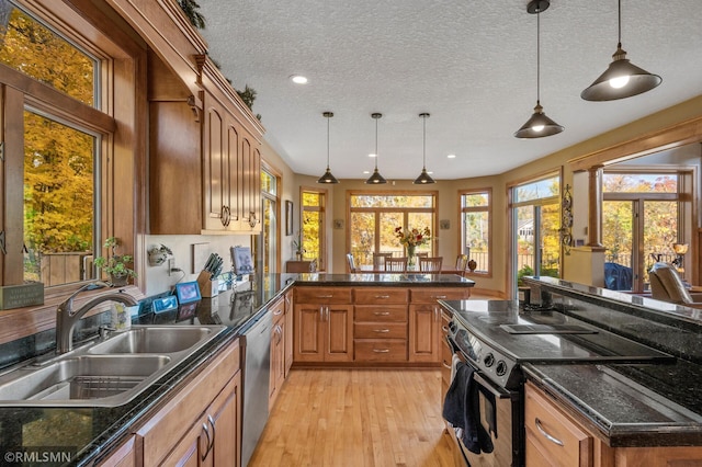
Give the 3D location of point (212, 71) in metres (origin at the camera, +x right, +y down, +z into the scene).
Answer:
(-0.82, -0.95, 2.20)

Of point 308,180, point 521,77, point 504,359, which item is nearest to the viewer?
point 504,359

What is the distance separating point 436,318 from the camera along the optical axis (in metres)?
3.61

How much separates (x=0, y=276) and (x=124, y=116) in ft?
3.49

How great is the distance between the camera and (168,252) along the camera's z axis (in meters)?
2.38

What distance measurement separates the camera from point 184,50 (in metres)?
1.91

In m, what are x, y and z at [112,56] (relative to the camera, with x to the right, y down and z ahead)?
(-1.32, -0.98, 2.05)

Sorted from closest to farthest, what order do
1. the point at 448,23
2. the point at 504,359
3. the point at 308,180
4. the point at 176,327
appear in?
the point at 504,359 → the point at 176,327 → the point at 448,23 → the point at 308,180

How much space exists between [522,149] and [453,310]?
4589 millimetres

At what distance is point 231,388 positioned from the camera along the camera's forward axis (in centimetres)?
182

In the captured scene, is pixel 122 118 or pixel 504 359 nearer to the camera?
pixel 504 359

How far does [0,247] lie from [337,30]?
209 cm

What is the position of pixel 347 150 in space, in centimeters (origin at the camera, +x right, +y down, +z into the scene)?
(-6, -132, 595)

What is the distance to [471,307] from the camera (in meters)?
2.39

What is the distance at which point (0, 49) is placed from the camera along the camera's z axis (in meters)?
1.39

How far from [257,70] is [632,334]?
2.99m

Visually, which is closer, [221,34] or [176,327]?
[176,327]

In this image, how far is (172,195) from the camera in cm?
225

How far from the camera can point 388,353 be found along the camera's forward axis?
3.66 m

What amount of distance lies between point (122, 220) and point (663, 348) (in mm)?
2622

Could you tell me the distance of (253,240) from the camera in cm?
535

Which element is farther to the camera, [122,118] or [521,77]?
[521,77]

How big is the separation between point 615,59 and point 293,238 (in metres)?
6.68
